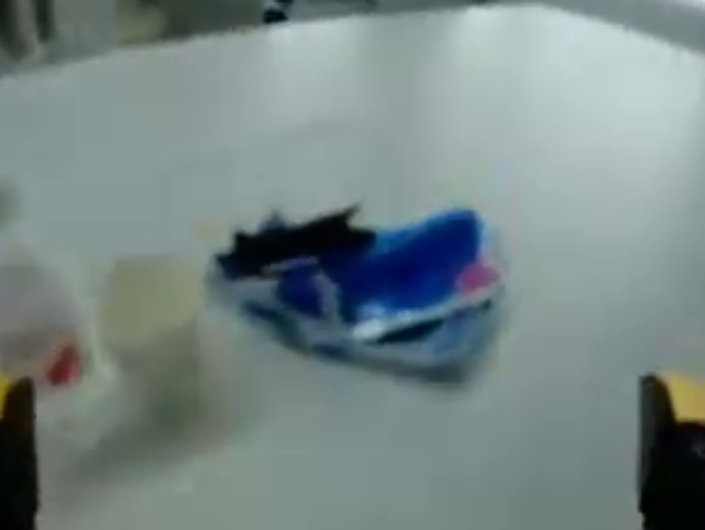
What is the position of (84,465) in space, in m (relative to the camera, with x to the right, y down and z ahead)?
(-0.155, 0.127, 0.265)

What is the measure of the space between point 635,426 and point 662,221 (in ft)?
1.03

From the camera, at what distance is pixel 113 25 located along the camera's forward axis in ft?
8.72

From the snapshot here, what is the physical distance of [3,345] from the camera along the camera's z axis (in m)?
0.20

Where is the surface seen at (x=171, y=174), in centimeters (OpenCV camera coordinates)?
(-20.1, -9.6, 54.9)

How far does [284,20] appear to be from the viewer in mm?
2351

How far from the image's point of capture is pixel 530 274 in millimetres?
449

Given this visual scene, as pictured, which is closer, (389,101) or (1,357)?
(1,357)

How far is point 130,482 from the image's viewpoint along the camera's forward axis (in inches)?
10.38

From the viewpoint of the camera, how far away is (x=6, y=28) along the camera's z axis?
6.498ft

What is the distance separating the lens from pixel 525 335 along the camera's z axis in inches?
15.26

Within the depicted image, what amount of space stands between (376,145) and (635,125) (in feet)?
1.58

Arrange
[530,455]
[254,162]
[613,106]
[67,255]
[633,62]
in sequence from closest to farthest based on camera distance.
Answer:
[530,455] → [67,255] → [254,162] → [613,106] → [633,62]

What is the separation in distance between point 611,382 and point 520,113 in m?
0.55

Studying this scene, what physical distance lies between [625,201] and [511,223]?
6.94 inches

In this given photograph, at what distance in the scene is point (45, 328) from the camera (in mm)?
216

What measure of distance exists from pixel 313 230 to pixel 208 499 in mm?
227

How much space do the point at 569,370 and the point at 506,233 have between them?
7.16 inches

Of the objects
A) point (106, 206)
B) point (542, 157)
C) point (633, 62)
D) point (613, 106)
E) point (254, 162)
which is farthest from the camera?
point (633, 62)

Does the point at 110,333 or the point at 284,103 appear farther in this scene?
the point at 284,103

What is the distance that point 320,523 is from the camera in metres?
0.26

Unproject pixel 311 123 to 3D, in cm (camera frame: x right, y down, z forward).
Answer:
(-5.7, -19.3, 69.2)

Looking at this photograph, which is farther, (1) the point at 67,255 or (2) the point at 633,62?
(2) the point at 633,62
